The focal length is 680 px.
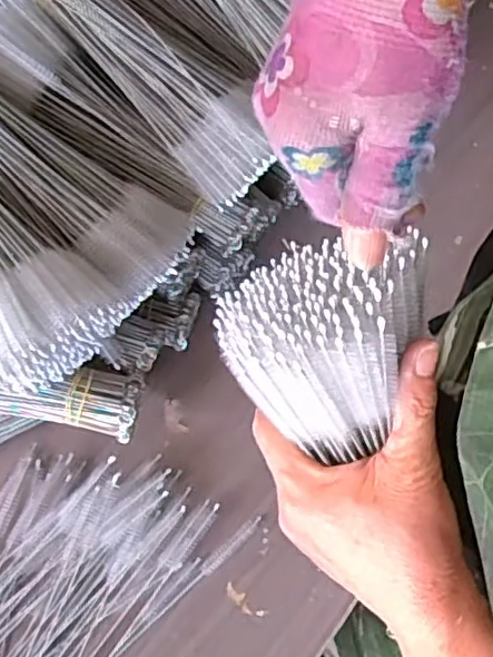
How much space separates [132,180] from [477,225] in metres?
0.304

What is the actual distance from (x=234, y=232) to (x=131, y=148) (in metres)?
0.096

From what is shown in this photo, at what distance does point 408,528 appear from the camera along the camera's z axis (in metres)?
0.287

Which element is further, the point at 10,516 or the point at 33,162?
the point at 10,516

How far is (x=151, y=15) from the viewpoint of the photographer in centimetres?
52.0

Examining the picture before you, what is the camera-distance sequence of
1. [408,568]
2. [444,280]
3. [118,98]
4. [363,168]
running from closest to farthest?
[363,168], [408,568], [118,98], [444,280]

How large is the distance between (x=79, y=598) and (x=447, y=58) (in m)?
0.426

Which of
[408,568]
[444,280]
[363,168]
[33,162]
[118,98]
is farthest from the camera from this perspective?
[444,280]

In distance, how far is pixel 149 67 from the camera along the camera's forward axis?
0.483 metres

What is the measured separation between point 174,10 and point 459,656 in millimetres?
477

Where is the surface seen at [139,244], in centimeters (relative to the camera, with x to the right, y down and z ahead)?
(-7.0, -5.6, 44.7)

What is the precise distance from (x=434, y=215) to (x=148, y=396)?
0.964 ft

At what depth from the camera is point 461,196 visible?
23.67 inches

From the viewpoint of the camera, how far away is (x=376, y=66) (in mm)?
216

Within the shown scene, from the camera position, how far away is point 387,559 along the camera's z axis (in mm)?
289

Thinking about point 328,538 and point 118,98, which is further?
point 118,98

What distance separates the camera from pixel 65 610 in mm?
484

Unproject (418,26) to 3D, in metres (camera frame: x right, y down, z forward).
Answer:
(0.055, -0.097, 0.212)

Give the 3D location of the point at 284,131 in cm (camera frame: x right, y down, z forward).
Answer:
(1.4, -7.0, 23.7)

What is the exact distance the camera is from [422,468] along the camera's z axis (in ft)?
0.962

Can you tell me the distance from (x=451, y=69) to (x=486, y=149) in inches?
16.96

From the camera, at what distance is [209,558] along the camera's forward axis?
0.501m
